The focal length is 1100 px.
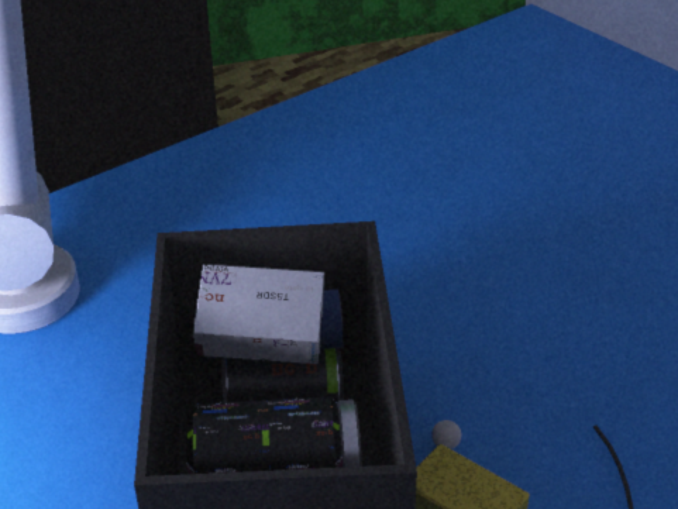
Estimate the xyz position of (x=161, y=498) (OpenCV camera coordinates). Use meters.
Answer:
(-0.127, 0.175, 0.776)

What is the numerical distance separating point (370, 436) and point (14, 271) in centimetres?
40.1

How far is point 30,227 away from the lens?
108.2cm

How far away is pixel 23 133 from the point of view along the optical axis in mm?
1051

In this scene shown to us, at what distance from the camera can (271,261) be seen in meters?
1.022

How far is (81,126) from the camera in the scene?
8.643ft

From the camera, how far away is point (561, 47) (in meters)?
1.627

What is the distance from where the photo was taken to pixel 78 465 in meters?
1.001

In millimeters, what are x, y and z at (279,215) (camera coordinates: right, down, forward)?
(-71, -47, 1312)

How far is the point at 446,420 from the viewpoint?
1.012m

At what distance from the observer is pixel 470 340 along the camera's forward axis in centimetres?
113.5

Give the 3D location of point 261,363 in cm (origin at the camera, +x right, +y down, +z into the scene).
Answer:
(-7.1, 9.9, 100.0)

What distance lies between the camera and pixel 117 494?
3.198 ft
